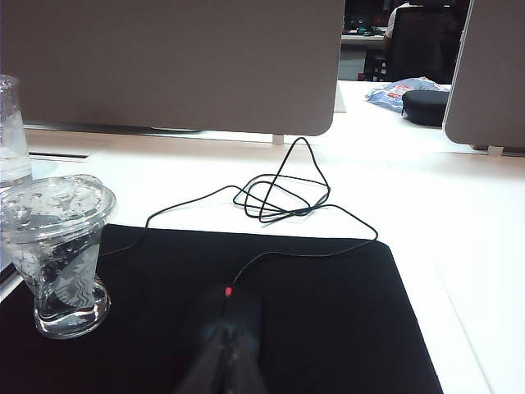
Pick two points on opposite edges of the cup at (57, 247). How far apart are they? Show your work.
Real size ≈ 12.5 cm
Edge pixels: (57, 177), (57, 338)
Apparent size = 338 - 177 = 161 px
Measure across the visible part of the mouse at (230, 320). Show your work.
Real size ≈ 6.0 cm
Edge pixels: (182, 317), (261, 322)
Apparent size = √((261 - 182)² + (322 - 317)²) = 79 px
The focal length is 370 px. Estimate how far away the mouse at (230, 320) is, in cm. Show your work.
Distance from the camera = focal length · real size / apparent size = 370 · 6.0 / 79 = 28.1 cm
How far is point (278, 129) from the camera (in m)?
0.709
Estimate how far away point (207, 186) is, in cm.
55.4
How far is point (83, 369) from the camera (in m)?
0.269
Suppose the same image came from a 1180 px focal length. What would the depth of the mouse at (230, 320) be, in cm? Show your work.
Distance from the camera = focal length · real size / apparent size = 1180 · 6.0 / 79 = 89.6 cm
